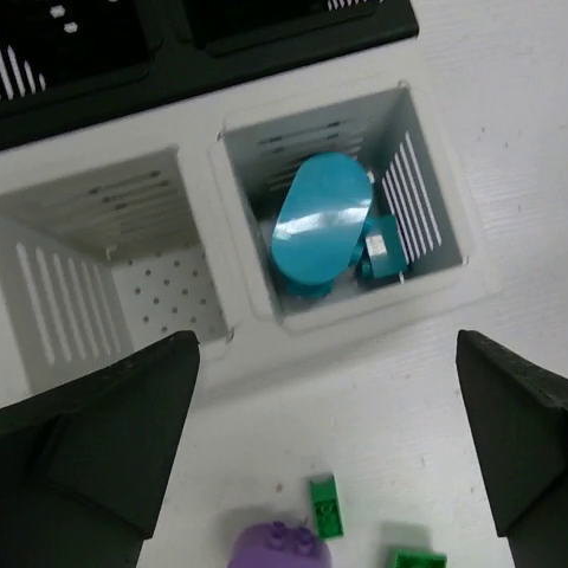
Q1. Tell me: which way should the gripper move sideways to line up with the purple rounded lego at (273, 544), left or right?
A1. Left

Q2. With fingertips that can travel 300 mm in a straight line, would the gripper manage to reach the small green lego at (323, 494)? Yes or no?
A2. Yes

